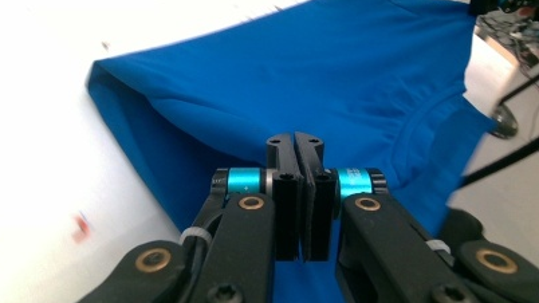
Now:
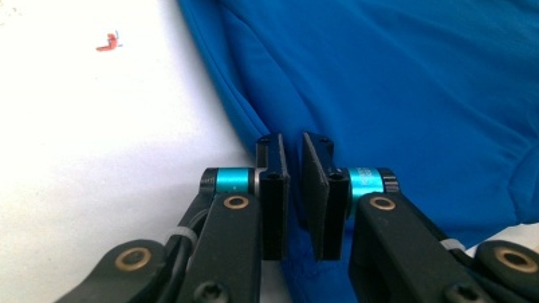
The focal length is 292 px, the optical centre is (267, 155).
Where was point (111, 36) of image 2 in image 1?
[80, 221]
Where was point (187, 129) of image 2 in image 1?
hidden
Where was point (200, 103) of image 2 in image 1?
hidden
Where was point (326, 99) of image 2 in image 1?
hidden
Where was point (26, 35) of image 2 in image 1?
[10, 257]
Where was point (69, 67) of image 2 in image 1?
[60, 270]
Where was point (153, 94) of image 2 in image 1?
hidden
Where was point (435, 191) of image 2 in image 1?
hidden
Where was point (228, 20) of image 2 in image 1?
[168, 167]
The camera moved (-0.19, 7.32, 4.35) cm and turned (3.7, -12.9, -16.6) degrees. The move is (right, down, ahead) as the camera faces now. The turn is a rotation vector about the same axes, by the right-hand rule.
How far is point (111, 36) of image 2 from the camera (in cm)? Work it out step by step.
Same point in image 1: (80, 221)
Lens distortion: small
Corrected for the turn = (80, 221) rotated by (-3.7, 12.9, 16.6) degrees = (148, 190)
Parallax in y = 190 − 36 = 154 px
Pixels from centre = 190 − 155 = 35 px
Depth = (focal length × move down − pixels from centre × move ahead) / parallax = (292 × 7.32 − 35 × 4.35) / 154 = (2137.44 − 152.25) / 154 = 1985.19 / 154 = 12.9 cm
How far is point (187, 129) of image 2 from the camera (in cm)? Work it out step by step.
Same point in image 1: hidden, so can't triangulate
Estimated depth ≈ 11.5 cm
